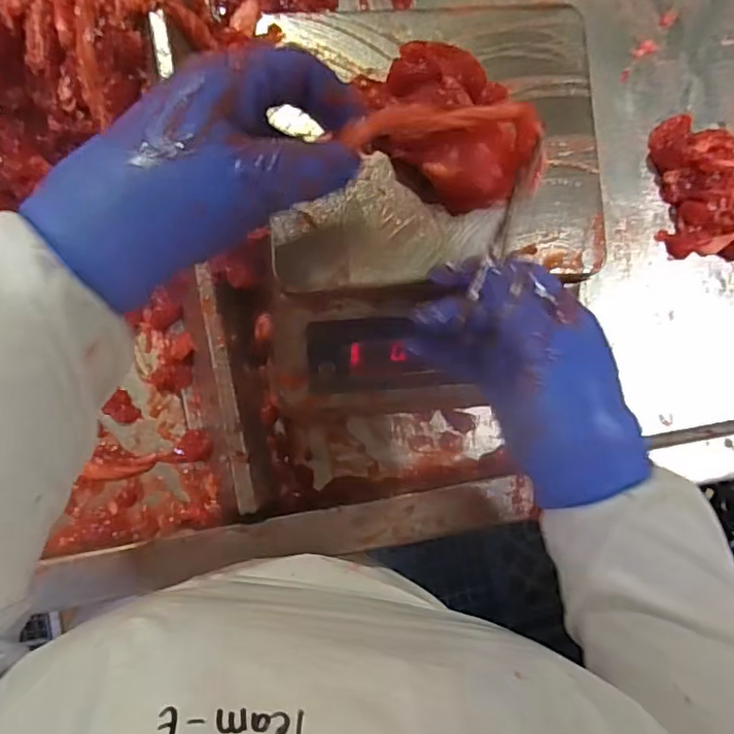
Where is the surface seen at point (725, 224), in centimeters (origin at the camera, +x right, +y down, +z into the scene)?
(30.8, -12.0, 55.0)

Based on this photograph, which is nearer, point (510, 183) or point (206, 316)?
point (510, 183)

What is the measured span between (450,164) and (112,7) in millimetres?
293

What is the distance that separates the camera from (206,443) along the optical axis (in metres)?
0.470

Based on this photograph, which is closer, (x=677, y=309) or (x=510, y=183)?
(x=510, y=183)

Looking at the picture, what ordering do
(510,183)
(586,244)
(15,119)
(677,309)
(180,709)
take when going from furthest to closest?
(677,309), (15,119), (586,244), (510,183), (180,709)

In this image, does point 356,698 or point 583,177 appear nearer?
point 356,698

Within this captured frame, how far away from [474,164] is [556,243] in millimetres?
82

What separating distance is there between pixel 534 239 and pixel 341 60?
0.175 m

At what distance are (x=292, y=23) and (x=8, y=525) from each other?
35.9 centimetres

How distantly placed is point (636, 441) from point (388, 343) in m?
0.178

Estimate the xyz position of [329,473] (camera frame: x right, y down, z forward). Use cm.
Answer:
(-3.3, 9.1, 49.5)

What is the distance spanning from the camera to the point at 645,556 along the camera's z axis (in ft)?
1.043

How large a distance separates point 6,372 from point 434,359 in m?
0.262

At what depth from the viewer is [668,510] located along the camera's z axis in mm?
329

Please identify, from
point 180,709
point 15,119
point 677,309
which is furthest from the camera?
point 677,309

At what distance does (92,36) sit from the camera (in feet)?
1.512

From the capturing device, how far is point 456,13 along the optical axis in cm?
43.3

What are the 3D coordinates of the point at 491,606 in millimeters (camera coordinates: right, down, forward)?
(234, 458, 1103)

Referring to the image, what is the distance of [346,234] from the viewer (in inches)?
15.42

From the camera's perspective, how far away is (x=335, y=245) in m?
0.390

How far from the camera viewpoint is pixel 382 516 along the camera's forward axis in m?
0.460

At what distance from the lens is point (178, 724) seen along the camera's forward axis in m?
0.185
